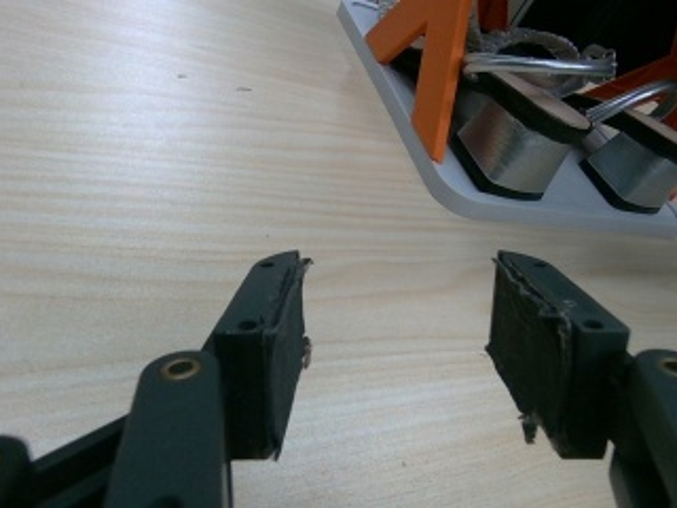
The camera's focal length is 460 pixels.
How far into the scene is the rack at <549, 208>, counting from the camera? 27.5 cm
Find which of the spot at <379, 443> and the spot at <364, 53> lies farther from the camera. the spot at <364, 53>
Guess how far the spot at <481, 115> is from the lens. 26.1 cm
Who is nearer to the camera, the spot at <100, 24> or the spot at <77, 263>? the spot at <77, 263>
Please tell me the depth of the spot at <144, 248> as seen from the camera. 17.0 cm
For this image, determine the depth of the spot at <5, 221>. 15.8 cm
